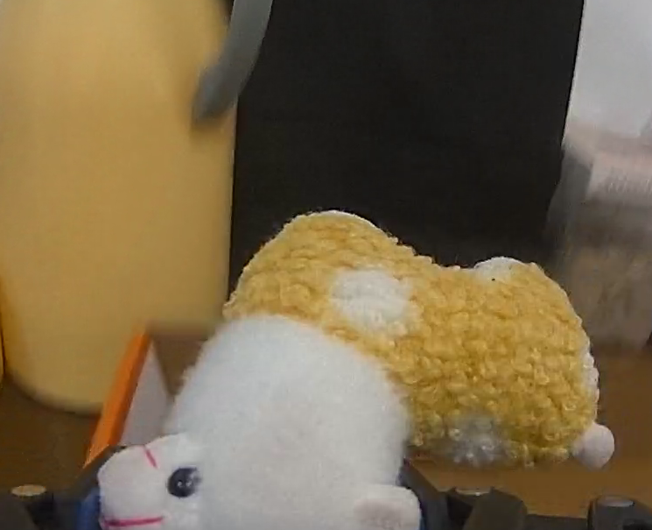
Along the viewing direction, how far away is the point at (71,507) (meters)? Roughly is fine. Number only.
0.10
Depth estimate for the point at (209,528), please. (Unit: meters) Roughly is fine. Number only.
0.11
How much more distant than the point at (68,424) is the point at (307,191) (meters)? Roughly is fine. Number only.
0.13
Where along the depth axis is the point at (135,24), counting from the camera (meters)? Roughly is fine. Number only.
0.28
